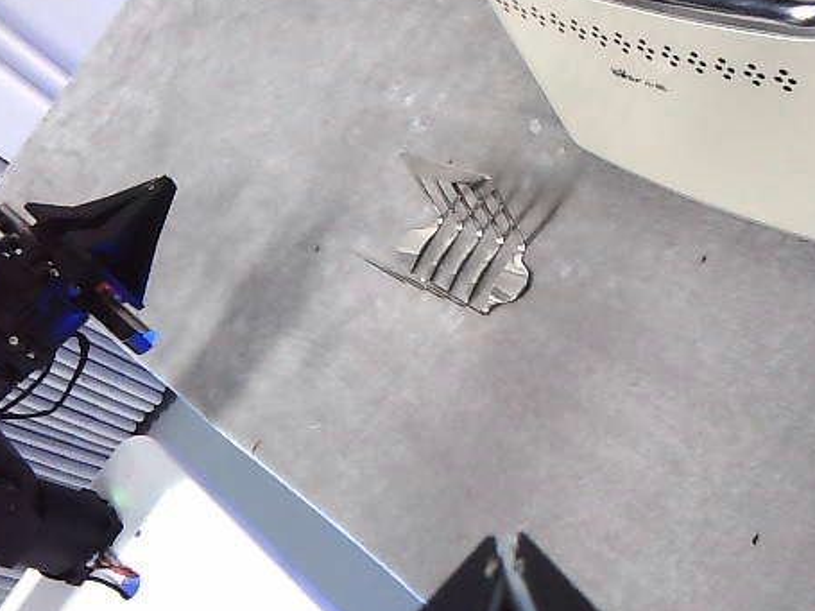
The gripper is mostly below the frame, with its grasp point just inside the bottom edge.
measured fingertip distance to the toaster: 262 mm
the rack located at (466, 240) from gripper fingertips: 445 mm
